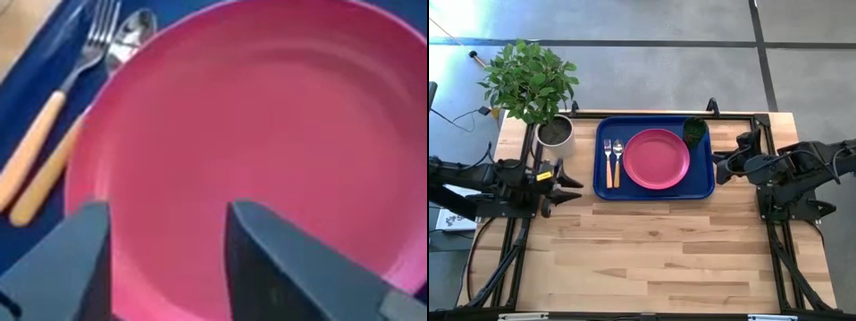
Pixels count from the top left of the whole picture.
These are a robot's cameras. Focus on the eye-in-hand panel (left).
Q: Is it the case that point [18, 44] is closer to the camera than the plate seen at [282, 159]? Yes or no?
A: No.
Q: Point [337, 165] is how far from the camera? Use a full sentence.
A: The depth of point [337, 165] is 453 millimetres.
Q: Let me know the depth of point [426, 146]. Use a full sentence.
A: Measured from the camera, point [426, 146] is 431 millimetres away.
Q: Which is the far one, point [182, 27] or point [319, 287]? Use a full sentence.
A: Between point [182, 27] and point [319, 287], the one lying at greater depth is point [182, 27].
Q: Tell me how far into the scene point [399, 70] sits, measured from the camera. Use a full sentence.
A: From where the picture was taken, point [399, 70] is about 456 millimetres away.
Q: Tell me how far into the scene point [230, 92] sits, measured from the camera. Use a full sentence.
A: From the viewpoint of this photo, point [230, 92] is 503 millimetres away.
